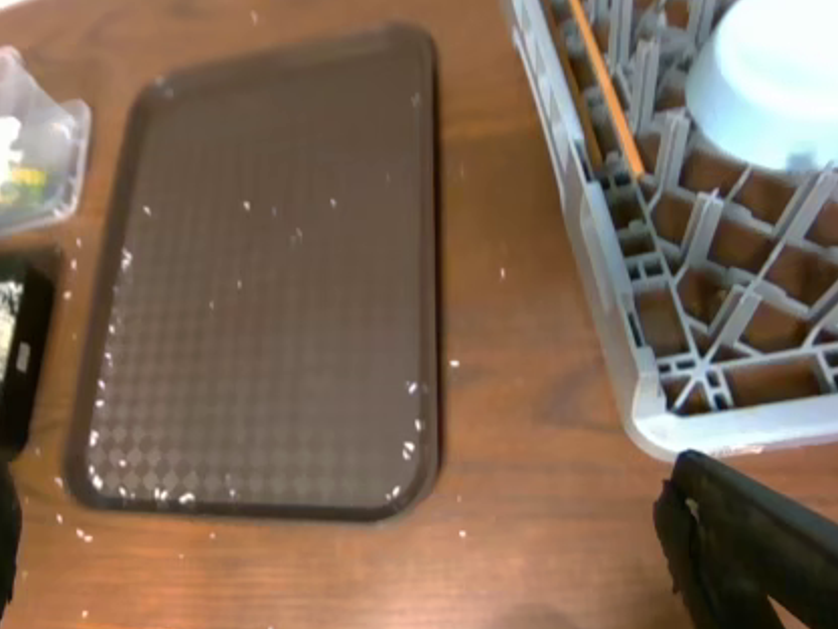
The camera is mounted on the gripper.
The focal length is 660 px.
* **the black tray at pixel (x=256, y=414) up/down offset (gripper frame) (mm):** down 223
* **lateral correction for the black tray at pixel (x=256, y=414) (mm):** left 55
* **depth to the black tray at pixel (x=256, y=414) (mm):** 482
